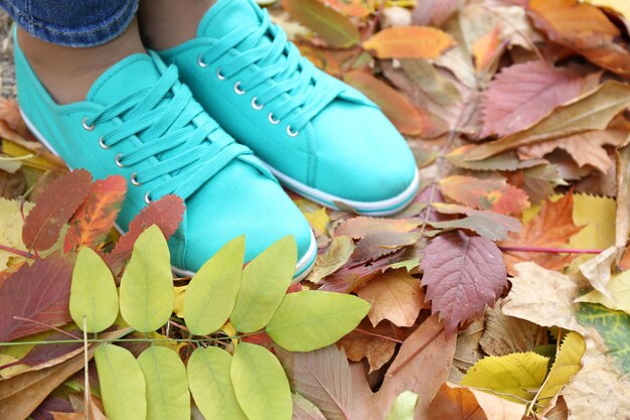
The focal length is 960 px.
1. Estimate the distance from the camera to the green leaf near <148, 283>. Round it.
It's about 21 inches away.
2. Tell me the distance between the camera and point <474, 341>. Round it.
I'd estimate 23 inches.
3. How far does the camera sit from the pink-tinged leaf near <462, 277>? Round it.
Close to 22 inches.
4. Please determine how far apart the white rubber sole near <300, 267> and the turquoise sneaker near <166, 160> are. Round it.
Best guess: 4 inches.
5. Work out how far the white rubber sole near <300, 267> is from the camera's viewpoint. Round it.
Close to 24 inches.
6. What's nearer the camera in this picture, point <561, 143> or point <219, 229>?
Point <219, 229> is in front.
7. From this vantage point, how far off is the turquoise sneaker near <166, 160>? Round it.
Depth: 24 inches.
